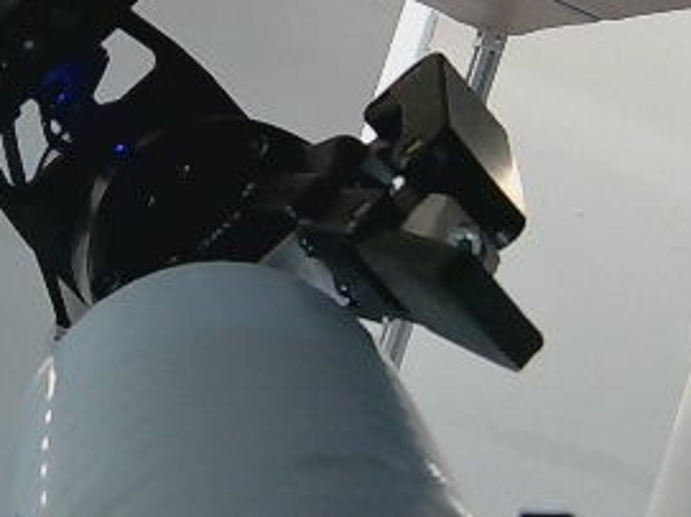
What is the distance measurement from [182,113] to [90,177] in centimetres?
3.2

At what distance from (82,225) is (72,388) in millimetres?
140

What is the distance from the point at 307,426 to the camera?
0.510ft

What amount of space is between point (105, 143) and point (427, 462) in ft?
0.594

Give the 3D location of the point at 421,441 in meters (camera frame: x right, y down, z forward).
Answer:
(0.010, 0.025, 0.170)

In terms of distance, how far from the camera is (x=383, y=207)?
0.241 metres

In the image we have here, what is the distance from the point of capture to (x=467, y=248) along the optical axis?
0.233 m

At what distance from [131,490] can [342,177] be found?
0.137 metres

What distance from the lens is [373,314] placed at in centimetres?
25.6

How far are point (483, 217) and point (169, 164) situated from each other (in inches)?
3.51

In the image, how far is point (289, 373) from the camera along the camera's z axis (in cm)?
16.8

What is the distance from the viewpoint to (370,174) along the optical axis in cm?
26.8

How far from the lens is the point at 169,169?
301 millimetres

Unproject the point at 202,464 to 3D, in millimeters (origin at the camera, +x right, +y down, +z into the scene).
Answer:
(-18, 25, 148)

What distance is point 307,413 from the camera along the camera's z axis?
0.159m

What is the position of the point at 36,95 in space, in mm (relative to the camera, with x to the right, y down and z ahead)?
(-85, -45, 318)

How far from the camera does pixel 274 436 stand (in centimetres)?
15.2
